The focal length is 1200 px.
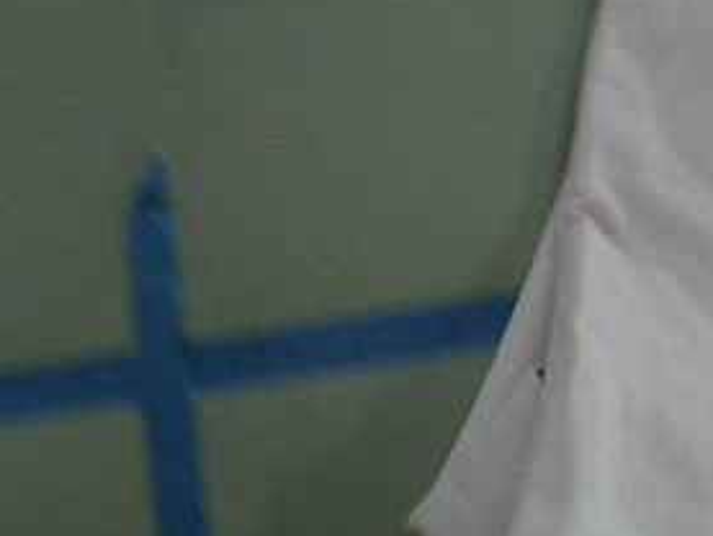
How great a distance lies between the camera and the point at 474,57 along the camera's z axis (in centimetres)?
24.4

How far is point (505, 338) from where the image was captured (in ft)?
0.73

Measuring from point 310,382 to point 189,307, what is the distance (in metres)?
0.03

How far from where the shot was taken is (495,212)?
0.23 meters

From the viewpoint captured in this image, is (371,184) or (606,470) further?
(371,184)

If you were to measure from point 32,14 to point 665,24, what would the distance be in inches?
5.17

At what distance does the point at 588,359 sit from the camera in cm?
21.9

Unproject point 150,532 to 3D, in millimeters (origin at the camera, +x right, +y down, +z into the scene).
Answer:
(-37, 48, 217)

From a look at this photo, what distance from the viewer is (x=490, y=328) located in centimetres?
22.6

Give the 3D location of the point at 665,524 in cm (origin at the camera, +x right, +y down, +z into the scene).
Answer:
(5.4, 4.5, 20.7)

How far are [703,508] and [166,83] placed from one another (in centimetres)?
13.3

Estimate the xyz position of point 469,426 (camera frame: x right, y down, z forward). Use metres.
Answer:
(0.021, 0.029, 0.217)

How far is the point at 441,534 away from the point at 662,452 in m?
0.04

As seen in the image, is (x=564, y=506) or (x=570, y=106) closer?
(x=564, y=506)

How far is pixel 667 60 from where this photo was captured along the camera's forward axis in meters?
0.24

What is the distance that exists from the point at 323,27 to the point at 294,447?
0.09 meters

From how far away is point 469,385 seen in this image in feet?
0.73

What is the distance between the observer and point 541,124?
238 millimetres

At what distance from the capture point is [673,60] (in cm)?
24.3

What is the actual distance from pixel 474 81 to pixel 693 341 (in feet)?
0.22

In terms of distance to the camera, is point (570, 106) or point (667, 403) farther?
point (570, 106)
